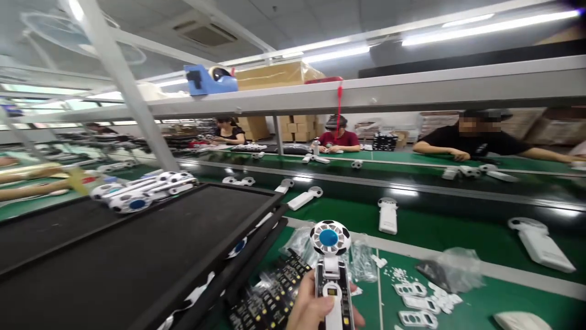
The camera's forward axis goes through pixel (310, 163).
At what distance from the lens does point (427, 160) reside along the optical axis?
3.850 feet

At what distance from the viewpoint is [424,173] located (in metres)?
1.074

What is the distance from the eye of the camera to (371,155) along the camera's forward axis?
1.260 meters

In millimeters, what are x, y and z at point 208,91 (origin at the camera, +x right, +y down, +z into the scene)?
(-273, -257, 389)

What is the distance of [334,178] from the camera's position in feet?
2.678

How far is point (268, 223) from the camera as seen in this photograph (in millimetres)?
380

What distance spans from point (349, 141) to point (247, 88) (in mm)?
1247

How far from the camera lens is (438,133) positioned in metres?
1.266

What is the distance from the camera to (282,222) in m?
0.461

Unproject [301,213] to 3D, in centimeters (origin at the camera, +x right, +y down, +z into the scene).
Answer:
(-2.9, 24.9, 53.0)

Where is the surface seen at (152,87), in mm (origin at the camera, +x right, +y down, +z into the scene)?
(-547, -348, 501)

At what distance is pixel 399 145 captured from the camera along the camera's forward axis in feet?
14.310

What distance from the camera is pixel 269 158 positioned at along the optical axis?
1478mm
